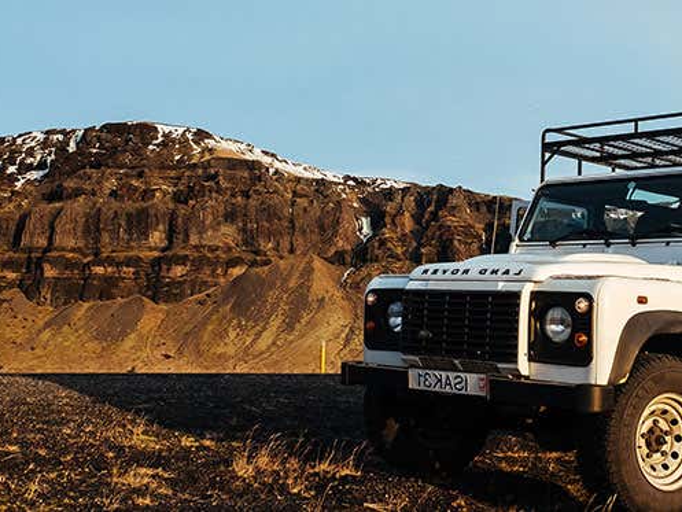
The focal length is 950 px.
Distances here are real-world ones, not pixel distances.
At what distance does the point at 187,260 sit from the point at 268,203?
7494 mm

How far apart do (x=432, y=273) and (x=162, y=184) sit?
224 ft

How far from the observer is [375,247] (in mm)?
63962

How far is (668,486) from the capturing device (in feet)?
20.0

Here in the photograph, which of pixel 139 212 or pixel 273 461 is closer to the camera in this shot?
pixel 273 461

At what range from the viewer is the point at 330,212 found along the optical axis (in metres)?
67.8

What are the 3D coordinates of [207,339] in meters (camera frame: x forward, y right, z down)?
(55.72, -7.69, 4.87)

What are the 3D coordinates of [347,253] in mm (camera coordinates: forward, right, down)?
(64877, 514, -188)

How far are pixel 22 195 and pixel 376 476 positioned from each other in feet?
238

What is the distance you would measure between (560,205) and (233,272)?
184 feet

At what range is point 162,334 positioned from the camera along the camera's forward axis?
57649 millimetres

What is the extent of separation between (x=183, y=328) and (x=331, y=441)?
49181mm

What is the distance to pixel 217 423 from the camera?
10868 mm

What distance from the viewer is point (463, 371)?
631 centimetres

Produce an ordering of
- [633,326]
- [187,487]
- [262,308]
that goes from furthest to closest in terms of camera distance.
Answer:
[262,308], [187,487], [633,326]

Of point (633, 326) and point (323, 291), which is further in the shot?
point (323, 291)

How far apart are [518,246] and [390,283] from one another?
5.34 feet

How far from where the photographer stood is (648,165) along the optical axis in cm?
877

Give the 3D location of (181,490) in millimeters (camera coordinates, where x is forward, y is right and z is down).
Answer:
(6851, -1129, 1676)

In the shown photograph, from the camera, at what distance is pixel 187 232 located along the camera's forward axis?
2595 inches

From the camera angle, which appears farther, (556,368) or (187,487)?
(187,487)

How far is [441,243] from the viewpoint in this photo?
208 feet

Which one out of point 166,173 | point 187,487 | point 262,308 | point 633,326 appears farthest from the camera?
point 166,173
